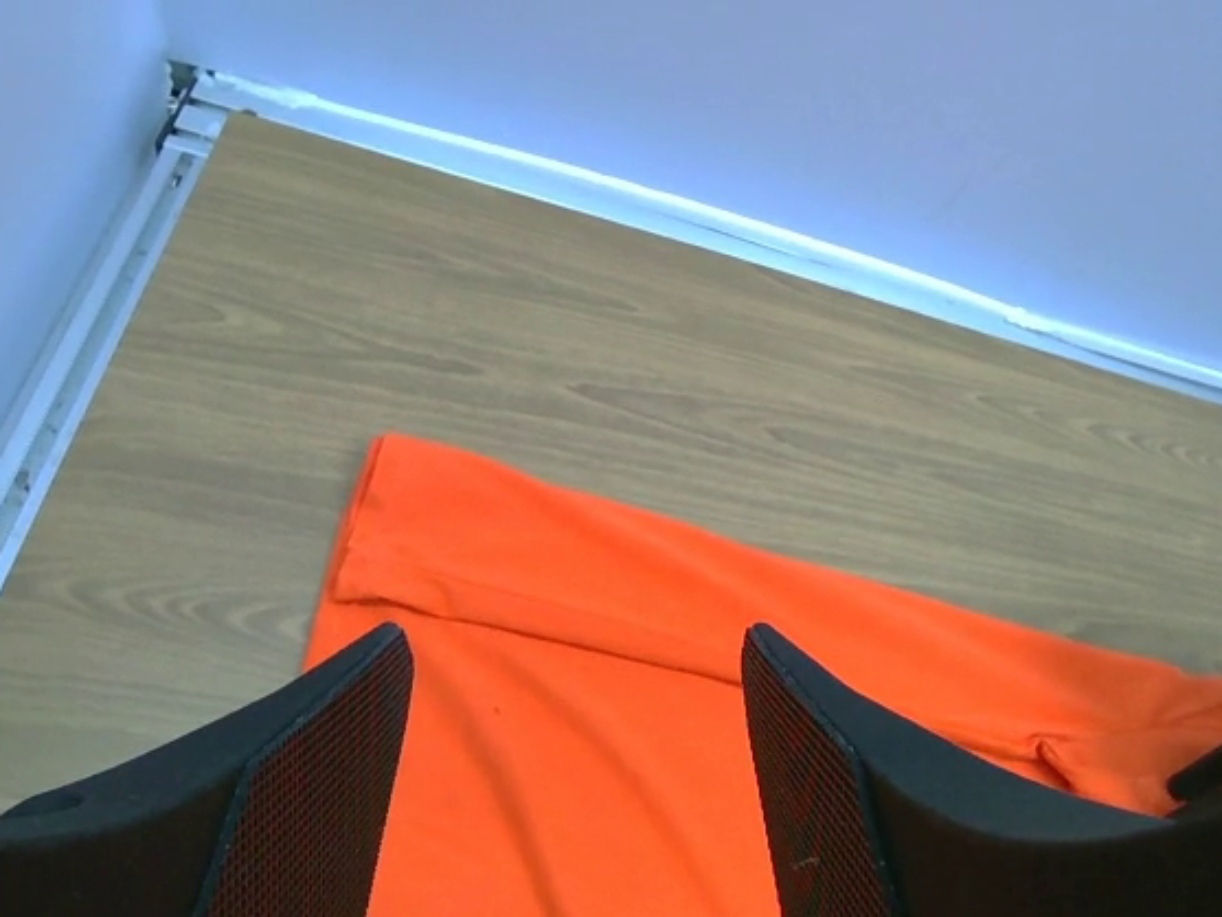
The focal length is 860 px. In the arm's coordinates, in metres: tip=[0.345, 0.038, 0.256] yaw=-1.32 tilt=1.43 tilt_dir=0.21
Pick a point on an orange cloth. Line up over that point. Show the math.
Orange cloth: pixel (573, 898)
Going straight down, the gripper lands at: (430, 867)
Offset right in the picture ≈ 0.061 m
Offset up in the picture ≈ -0.009 m
Picture right, in the arm's axes = (cos(yaw), sin(yaw)) = (cos(-1.32), sin(-1.32)) = (0.248, -0.969)
Picture up, in the arm's axes = (-sin(yaw), cos(yaw)) = (0.969, 0.248)
Move = offset right * picture right + offset up * picture up = 0.061 * (0.248, -0.969) + (-0.009) * (0.969, 0.248) = (0.006, -0.061) m
Target = tip + move = (0.345, 0.038) + (0.006, -0.061) = (0.351, -0.023) m
Length of the move = sqrt(0.006^2 + (-0.061)^2) = 0.061 m
Lined up already (within 0.02 m)? 0.061 >= 0.02, so no
